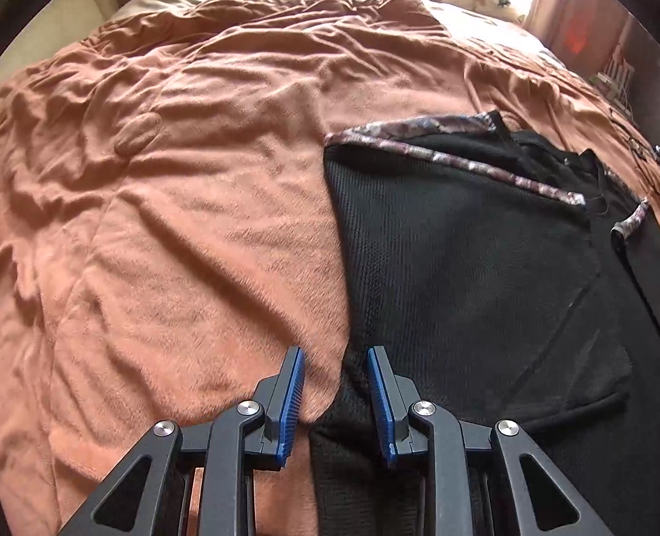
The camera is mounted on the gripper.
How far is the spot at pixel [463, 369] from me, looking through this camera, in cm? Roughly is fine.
12 cm
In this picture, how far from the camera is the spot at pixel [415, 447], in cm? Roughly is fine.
6 cm
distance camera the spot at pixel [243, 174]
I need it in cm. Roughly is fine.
19 cm
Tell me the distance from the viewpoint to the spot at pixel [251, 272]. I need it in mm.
145 mm
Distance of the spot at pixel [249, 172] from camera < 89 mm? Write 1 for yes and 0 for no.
0
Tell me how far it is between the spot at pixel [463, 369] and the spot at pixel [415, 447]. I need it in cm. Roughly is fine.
7 cm
